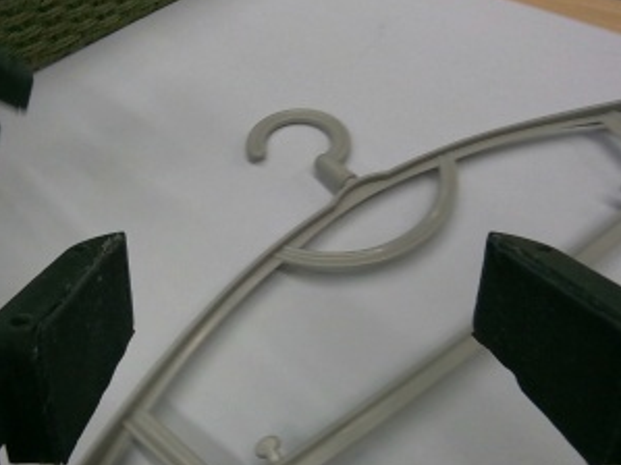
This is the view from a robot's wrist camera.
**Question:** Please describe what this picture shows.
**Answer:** A grey plastic clothes hanger lies on a white surface between two dark gripper fingers, with a green woven-looking item in the top left corner.

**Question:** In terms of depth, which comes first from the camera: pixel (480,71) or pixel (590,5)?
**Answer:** pixel (480,71)

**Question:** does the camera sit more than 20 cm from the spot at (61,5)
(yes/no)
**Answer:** Yes

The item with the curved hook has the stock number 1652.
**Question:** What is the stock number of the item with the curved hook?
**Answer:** Its stock number is 1652.

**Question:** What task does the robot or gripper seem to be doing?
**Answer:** It seems to be getting ready to pick up a plastic clothes hanger.

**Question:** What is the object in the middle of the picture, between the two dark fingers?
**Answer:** It is a grey plastic clothes hanger.

